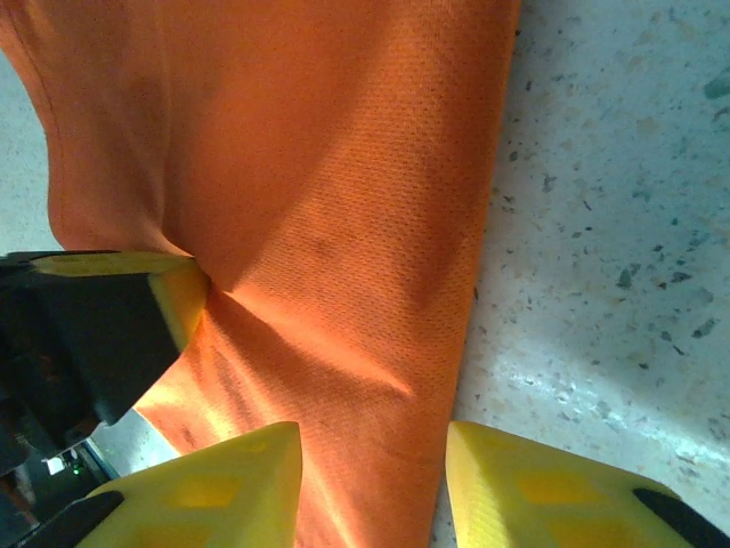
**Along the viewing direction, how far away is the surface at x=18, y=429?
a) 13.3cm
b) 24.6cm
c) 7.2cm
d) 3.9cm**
a

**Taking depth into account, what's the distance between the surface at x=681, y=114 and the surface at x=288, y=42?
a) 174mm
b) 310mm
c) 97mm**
c

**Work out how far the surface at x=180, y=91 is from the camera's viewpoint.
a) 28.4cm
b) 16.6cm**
b

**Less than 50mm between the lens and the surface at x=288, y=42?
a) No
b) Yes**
a

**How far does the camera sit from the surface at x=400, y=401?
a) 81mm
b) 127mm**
b

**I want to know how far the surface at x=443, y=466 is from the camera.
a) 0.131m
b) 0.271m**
a

